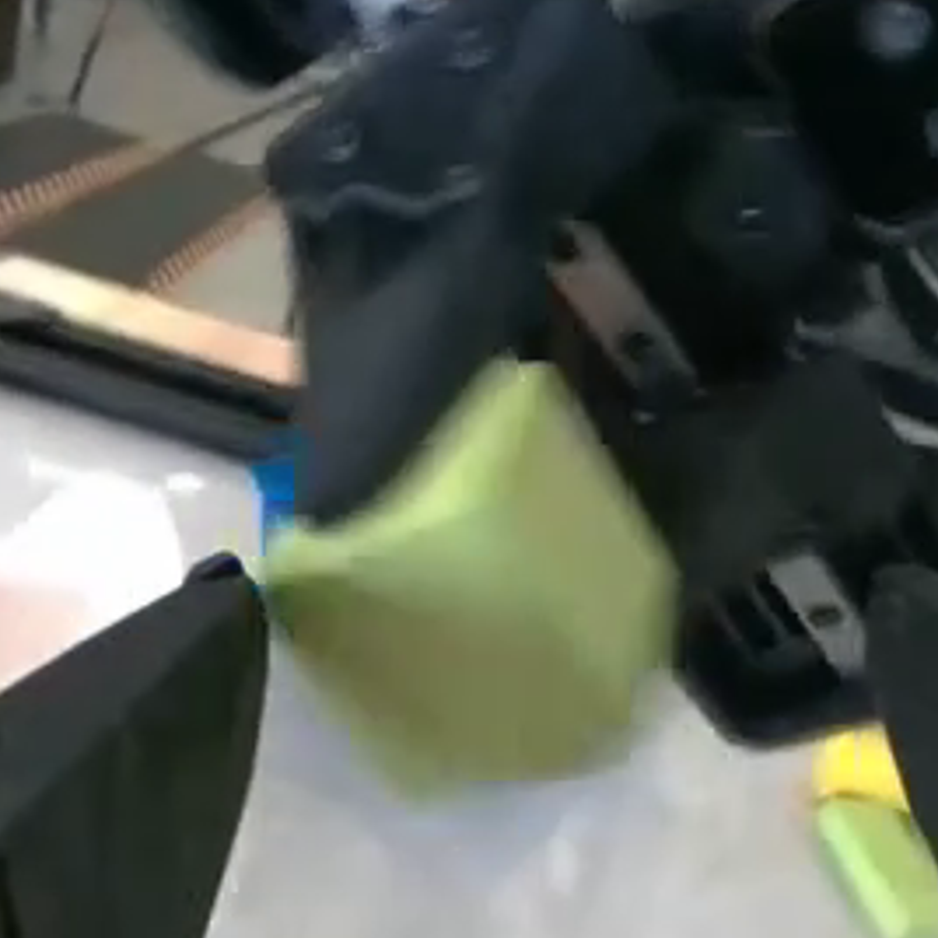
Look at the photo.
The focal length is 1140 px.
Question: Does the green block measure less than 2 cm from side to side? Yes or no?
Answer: no

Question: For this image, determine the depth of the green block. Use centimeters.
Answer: Roughly 10.7 cm.

